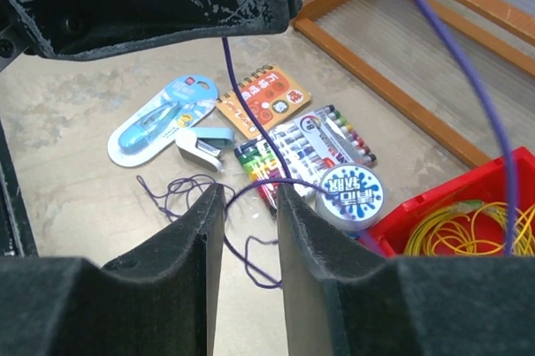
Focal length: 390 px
Sideways bump of the stapler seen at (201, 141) with the gripper: leading edge is left or right, camera view?
=> Left
If this photo were mirrored left to right, would the round tin seen at (349, 206) end up on the right half?
=> No
